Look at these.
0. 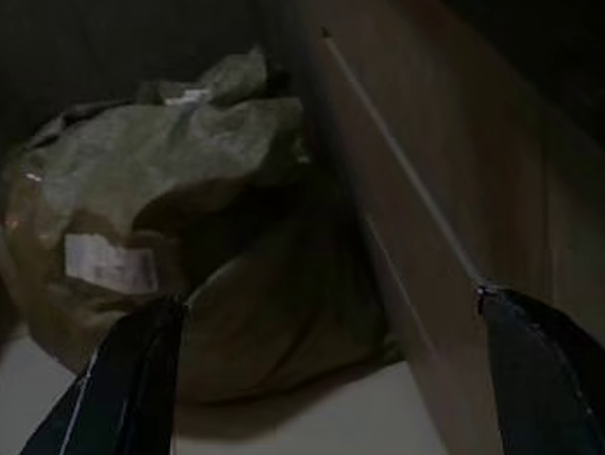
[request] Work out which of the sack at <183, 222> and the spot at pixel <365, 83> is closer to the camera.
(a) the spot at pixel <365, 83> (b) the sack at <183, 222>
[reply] (a) the spot at pixel <365, 83>
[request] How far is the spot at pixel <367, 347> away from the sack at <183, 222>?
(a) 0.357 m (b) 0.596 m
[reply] (a) 0.357 m
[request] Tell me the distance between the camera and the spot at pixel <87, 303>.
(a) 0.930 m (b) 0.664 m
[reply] (a) 0.930 m
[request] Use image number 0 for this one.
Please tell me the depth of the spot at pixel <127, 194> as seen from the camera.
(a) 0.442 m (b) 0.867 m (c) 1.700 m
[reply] (b) 0.867 m
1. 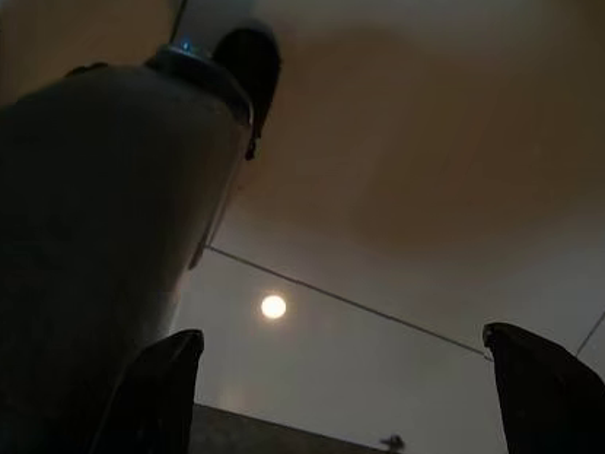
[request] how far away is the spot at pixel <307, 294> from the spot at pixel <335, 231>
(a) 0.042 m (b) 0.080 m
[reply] (b) 0.080 m
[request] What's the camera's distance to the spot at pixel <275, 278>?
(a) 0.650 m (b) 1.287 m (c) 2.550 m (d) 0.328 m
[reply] (a) 0.650 m
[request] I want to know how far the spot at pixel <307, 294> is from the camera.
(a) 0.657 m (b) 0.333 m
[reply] (a) 0.657 m
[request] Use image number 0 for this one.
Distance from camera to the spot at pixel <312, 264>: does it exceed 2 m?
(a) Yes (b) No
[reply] (b) No
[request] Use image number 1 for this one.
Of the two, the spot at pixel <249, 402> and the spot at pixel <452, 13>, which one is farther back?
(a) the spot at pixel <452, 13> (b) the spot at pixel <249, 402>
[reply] (b) the spot at pixel <249, 402>
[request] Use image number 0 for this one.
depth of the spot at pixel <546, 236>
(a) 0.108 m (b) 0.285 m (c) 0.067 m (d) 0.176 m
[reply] (b) 0.285 m
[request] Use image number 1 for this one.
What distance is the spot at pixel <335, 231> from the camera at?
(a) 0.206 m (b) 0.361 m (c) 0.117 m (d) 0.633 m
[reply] (d) 0.633 m
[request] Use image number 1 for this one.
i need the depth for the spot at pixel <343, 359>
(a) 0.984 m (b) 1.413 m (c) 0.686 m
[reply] (c) 0.686 m
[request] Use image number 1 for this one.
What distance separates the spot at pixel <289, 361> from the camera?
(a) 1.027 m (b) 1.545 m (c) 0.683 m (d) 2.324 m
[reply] (c) 0.683 m
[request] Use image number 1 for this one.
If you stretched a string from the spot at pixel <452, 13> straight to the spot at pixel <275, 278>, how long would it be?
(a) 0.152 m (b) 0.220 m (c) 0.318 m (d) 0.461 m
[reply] (c) 0.318 m
